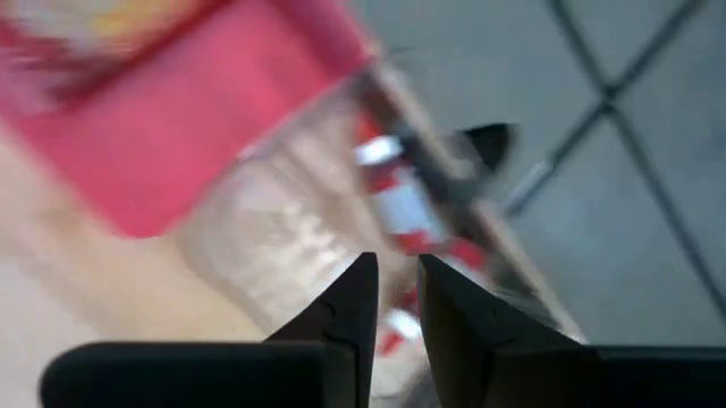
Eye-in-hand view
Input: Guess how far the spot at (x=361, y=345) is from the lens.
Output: 6.7 centimeters.
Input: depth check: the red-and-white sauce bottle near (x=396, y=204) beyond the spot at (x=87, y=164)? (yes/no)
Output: Yes.
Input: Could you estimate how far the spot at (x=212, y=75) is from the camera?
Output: 26.2 centimeters.
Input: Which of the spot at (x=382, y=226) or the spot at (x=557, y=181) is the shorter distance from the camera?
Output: The spot at (x=382, y=226).
